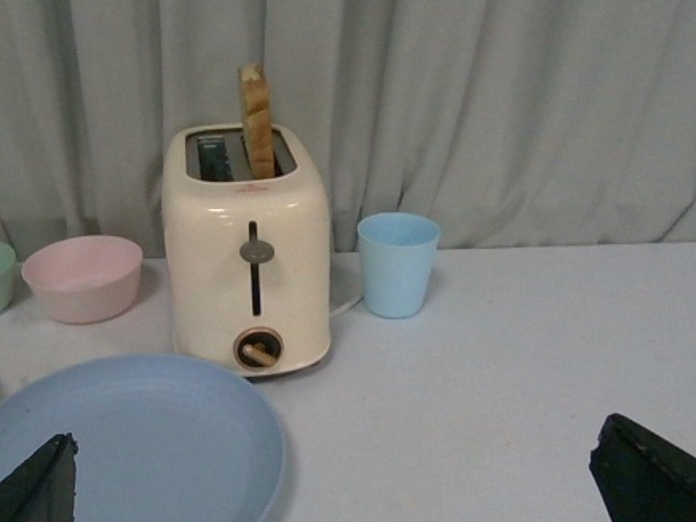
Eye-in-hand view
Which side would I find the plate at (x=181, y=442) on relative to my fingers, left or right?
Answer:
left
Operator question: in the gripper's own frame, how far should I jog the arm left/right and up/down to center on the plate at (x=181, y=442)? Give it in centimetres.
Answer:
It's 6.6cm to the left and 26.0cm down in the gripper's frame.
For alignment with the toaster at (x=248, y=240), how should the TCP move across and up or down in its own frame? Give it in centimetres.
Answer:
Move 1.6cm to the left and 12.7cm down.
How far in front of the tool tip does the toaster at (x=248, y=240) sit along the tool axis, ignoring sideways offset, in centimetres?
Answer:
About 34.5cm along the axis.
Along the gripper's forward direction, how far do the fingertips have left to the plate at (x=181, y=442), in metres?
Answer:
0.276m from the fingertips.
